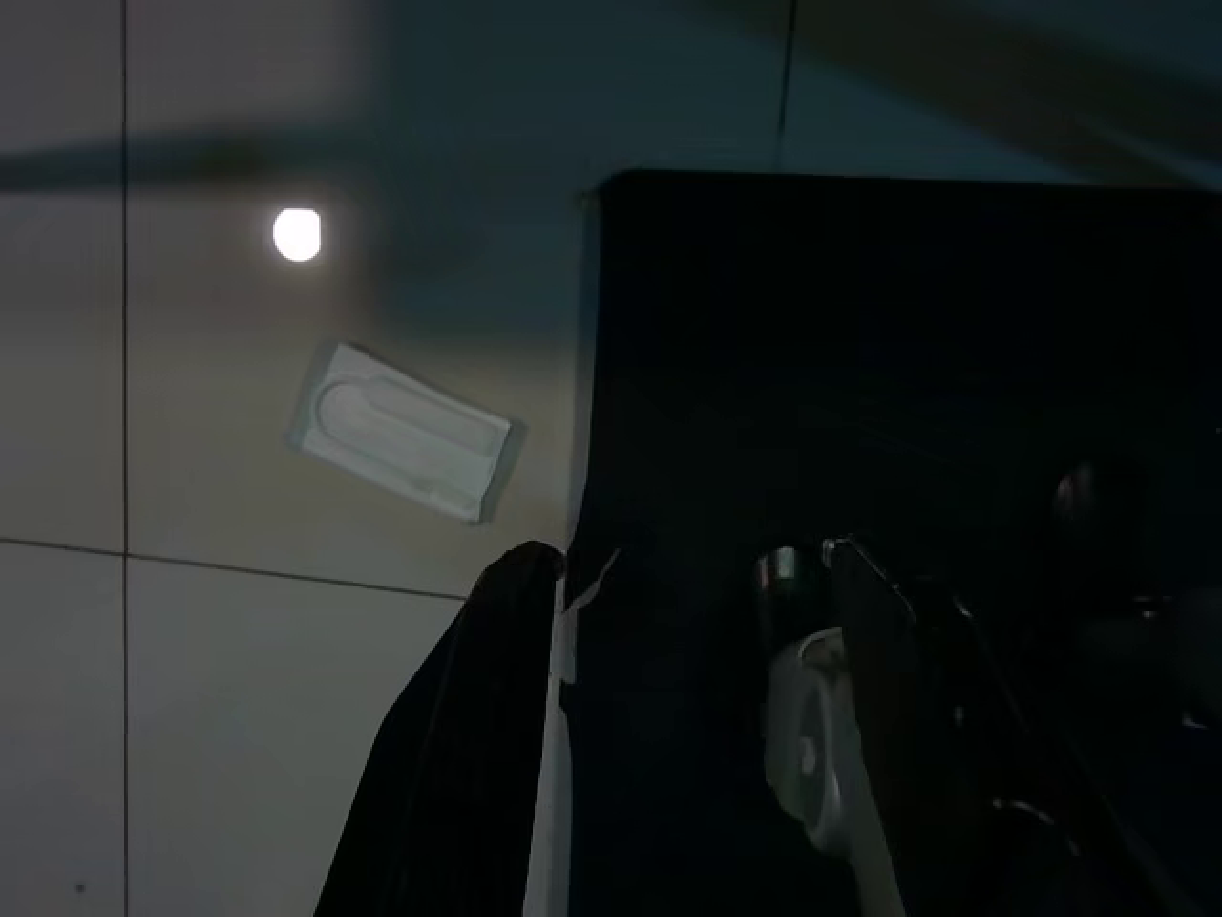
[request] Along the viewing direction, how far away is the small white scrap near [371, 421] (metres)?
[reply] About 0.692 metres from the camera.
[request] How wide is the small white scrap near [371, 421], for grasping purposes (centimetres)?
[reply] I'd say 9.7 centimetres.
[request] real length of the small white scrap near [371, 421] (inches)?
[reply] My estimate is 7.4 inches.
